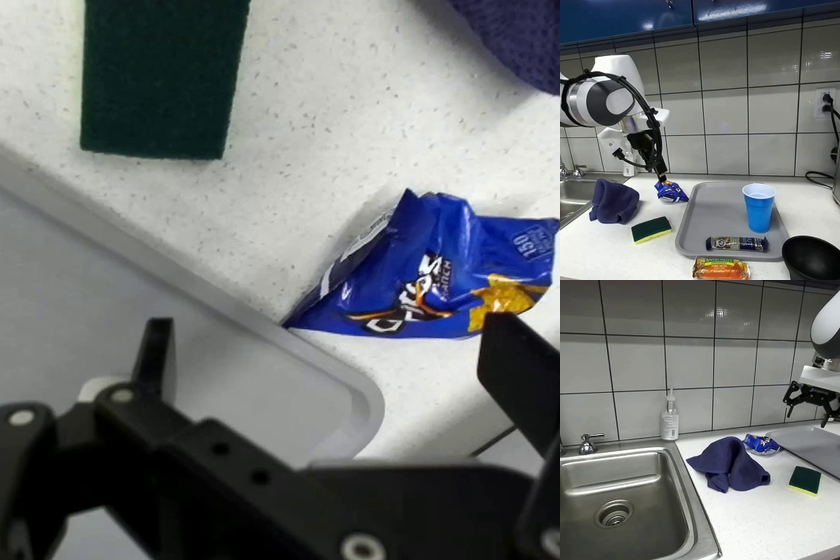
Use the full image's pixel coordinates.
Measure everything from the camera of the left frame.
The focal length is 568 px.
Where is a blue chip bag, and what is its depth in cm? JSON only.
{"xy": [419, 271], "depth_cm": 31.9}
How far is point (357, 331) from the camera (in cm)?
35.1
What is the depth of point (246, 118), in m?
0.294
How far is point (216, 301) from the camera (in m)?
0.335
